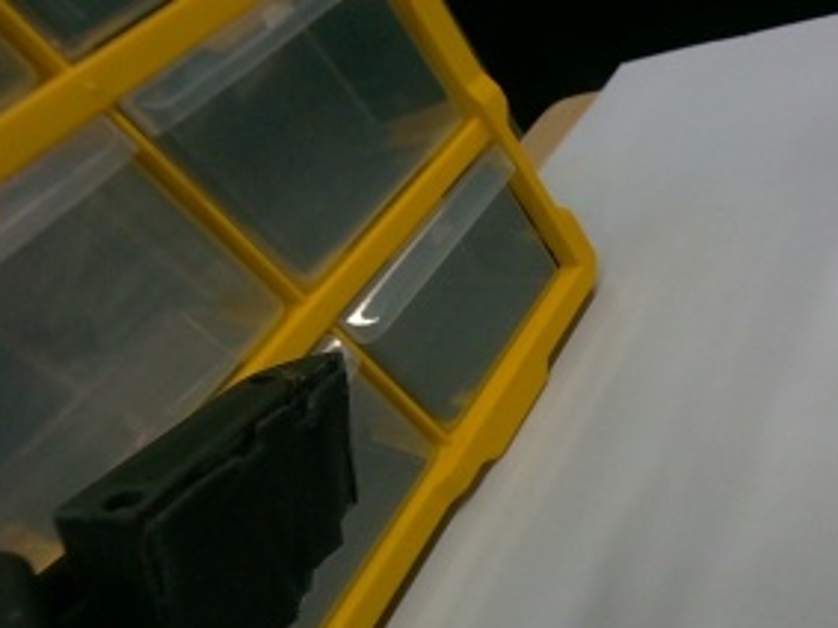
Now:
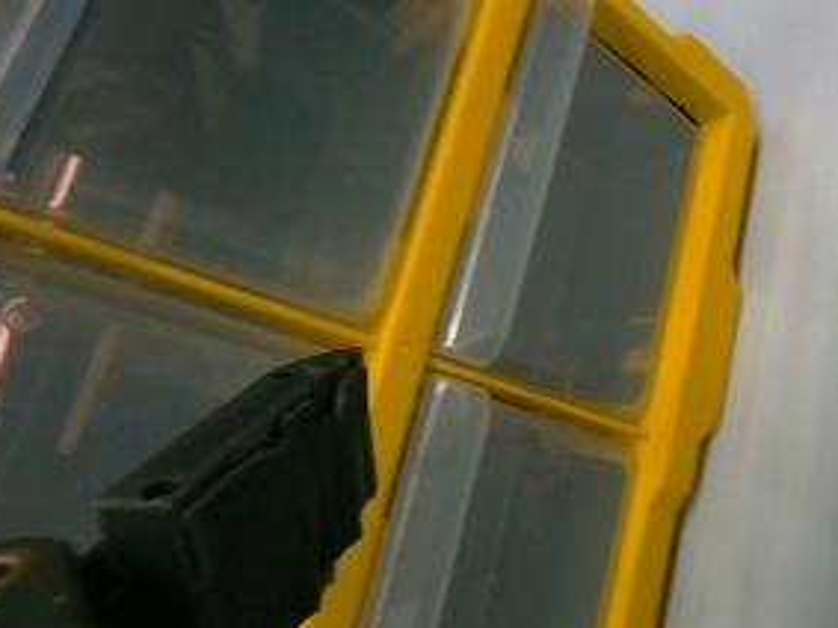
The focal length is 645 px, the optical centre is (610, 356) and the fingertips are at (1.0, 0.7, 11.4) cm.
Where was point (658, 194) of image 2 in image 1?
[516, 297]
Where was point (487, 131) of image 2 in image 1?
[422, 213]
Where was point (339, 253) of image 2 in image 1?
[300, 237]
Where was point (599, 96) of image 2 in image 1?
[499, 223]
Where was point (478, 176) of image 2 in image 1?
[406, 235]
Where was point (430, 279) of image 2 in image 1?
[354, 279]
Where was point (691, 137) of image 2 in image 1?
[550, 272]
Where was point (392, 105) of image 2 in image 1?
[371, 175]
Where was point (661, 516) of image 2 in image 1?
[439, 501]
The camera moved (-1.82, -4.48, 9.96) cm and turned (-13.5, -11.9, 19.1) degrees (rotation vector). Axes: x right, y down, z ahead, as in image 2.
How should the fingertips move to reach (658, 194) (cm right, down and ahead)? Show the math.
Same point in image 1: (516, 297)
Lens distortion: small
With the camera's turn undone = (516, 297) rotated by (13.5, 11.9, -19.1) degrees = (607, 155)
Shift in x = 607 − 658 = -51 px
Pixels from centre = 607 − 610 = -3 px
Depth = (focal length × move right − pixels from centre × move ahead) ÷ shift = (645 × (-1.82) − (-3) × 9.96) ÷ (-51) = (-1173.9 − (-29.88)) ÷ (-51) = -1144.02 ÷ (-51) = 22.4 cm
Right of the camera = (x − centre x) × depth ÷ focal length = (658 − 610) × 22.4 ÷ 645 = 1.7 cm
Down from the camera = (y − centre y) × depth ÷ focal length = (194 − 356) × 22.4 ÷ 645 = -5.6 cm
Offset = (right, down, depth) − fingertips = (1.7, -5.6, 22.4) − (1.0, 0.7, 11.4) = (0.7, -6.3, 11.0) cm
Between the fingers? no
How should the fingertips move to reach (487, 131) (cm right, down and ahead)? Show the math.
Same point in image 1: (422, 213)
Lens distortion: small
With the camera's turn undone = (422, 213) rotated by (13.5, 11.9, -19.1) degrees = (489, 107)
Shift in y = 107 − 131 = -24 px
Pixels from centre = 107 − 356 = -249 px
Depth = (focal length × move down − pixels from centre × move ahead) ÷ shift = (645 × (-4.48) − (-249) × 9.96) ÷ (-24) = (-2889.6 − (-2480.04)) ÷ (-24) = -409.56 ÷ (-24) = 17.1 cm
Right of the camera = (x − centre x) × depth ÷ focal length = (487 − 610) × 17.1 ÷ 645 = -3.3 cm
Down from the camera = (y − centre y) × depth ÷ focal length = (131 − 356) × 17.1 ÷ 645 = -6.0 cm
Offset = (right, down, depth) − fingertips = (-3.3, -6.0, 17.1) − (1.0, 0.7, 11.4) = (-4.3, -6.7, 5.7) cm
Between the fingers? no
